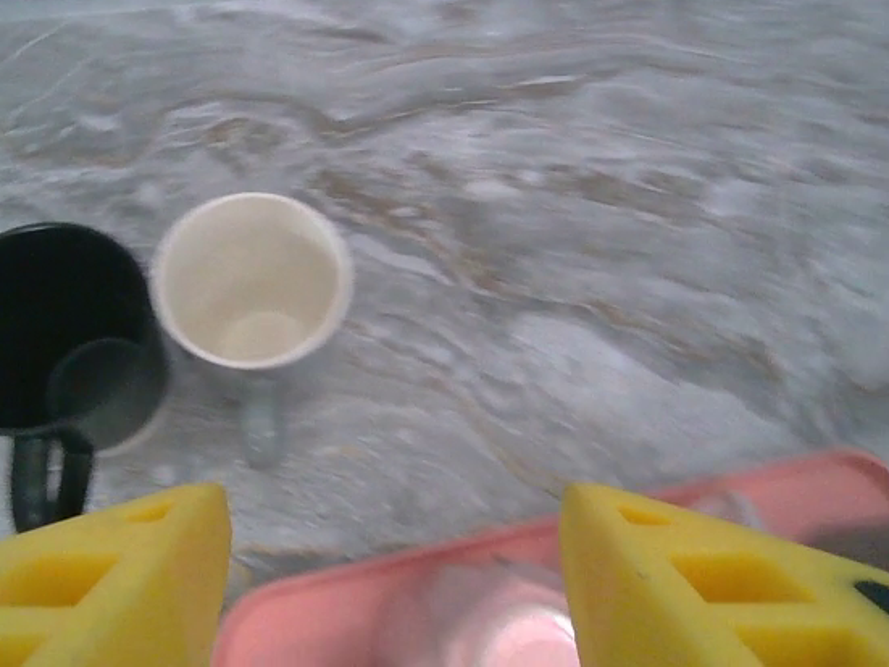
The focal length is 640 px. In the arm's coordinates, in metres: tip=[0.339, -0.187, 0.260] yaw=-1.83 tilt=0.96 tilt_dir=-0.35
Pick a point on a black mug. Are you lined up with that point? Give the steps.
Black mug: pixel (31, 330)
Spot straight below the gripper: (333, 595)
Offset right in the picture ~ -0.146 m
Offset up in the picture ~ 0.105 m
Picture right, in the arm's axes = (cos(yaw), sin(yaw)) = (cos(-1.83), sin(-1.83)) = (-0.256, -0.967)
Picture up, in the arm's axes = (-sin(yaw), cos(yaw)) = (0.967, -0.256)
Move = offset right * picture right + offset up * picture up = -0.146 * (-0.256, -0.967) + 0.105 * (0.967, -0.256) = (0.139, 0.114) m
Goal = tip + move = (0.339, -0.187) + (0.139, 0.114) = (0.478, -0.073) m
Length of the move = sqrt(0.139**2 + 0.114**2) = 0.180 m
Lined up (within 0.02 m)? 0.180 >= 0.02, so no
